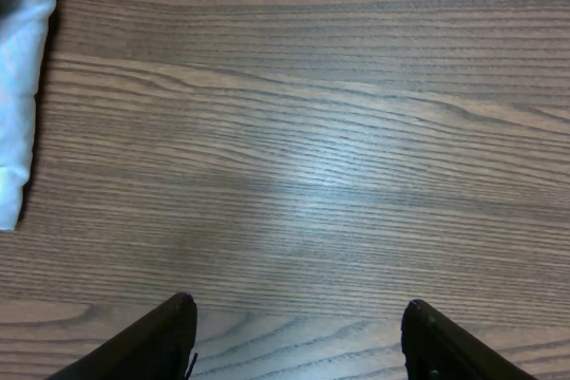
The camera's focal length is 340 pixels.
Going by the hand-eye camera, the hand must shift toward the light blue garment @ [3, 52] up.
Relative to the gripper, the light blue garment @ [3, 52] is on the left.
The light blue garment @ [3, 52] lies ahead of the gripper tips, along the gripper axis, by 126 mm.
